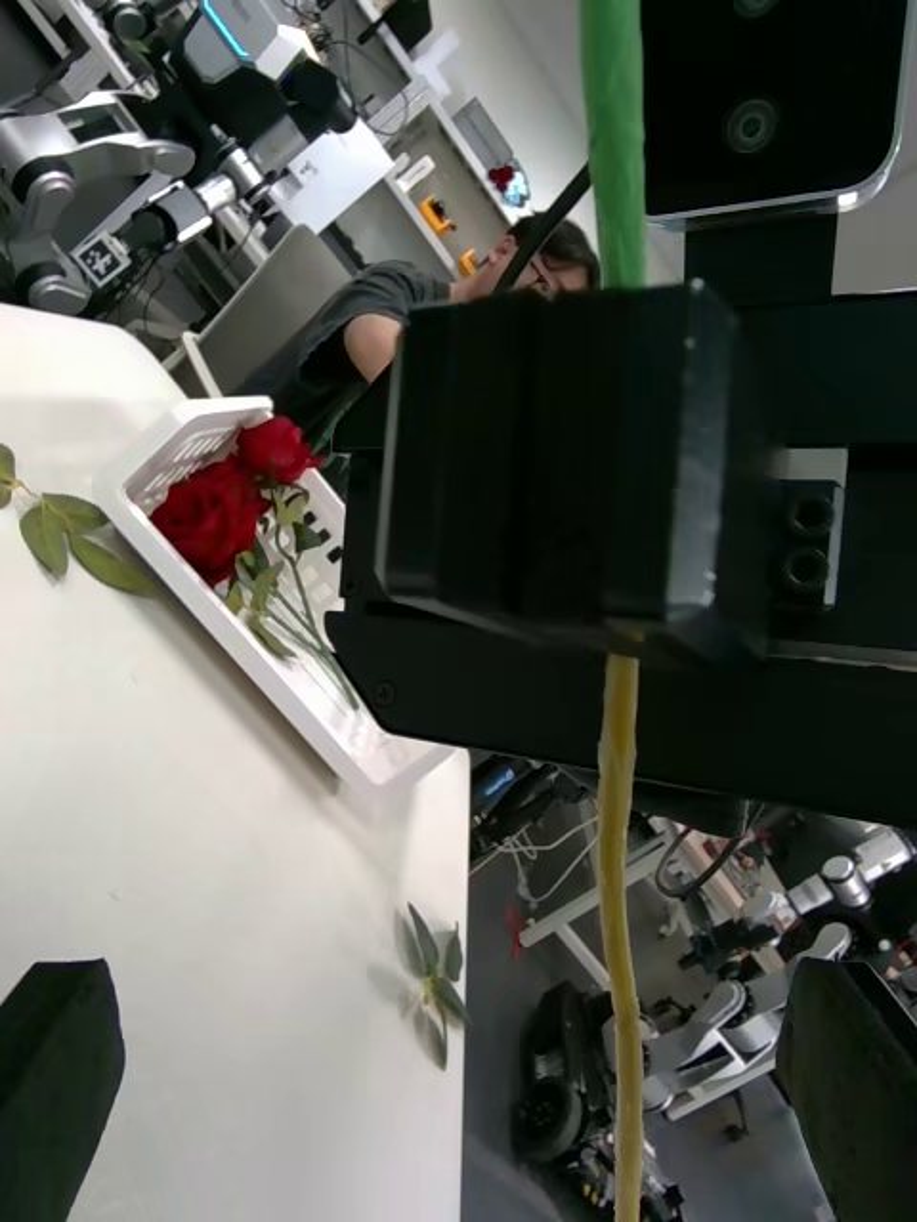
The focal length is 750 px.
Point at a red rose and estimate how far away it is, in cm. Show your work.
Position in the image: (277, 447)
Edge pixels: (259, 427), (293, 482)
Size in pixels = sqrt((293 - 259)^2 + (482 - 427)^2) = 65 px
Real size ≈ 6.3 cm
Distance from the camera = focal length * real size / size in pixels = 750 * 6.3 / 65 = 72.7 cm
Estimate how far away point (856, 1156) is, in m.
0.084
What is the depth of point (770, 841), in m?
2.981
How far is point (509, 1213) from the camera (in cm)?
173.1
